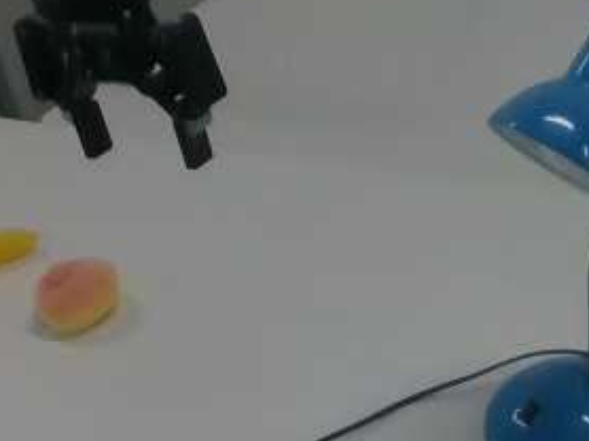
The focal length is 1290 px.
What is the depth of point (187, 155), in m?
0.856
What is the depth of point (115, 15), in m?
0.817
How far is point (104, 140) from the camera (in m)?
0.913
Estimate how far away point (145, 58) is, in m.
0.830
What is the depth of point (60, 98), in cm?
88.4
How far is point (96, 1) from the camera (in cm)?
79.8
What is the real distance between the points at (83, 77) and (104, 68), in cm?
3.4
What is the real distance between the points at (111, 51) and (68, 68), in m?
0.049
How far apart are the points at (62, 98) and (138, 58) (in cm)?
8.7
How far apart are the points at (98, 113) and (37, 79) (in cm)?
4.7
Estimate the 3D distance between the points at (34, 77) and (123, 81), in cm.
8.1
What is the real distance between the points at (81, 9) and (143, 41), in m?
0.042
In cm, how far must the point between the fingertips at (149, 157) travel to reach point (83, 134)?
5.0
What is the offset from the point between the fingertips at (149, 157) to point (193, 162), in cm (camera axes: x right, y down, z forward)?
3.8, 0.5, -3.3
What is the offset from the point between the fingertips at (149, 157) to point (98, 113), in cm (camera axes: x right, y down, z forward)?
-3.9, -3.2, 1.3
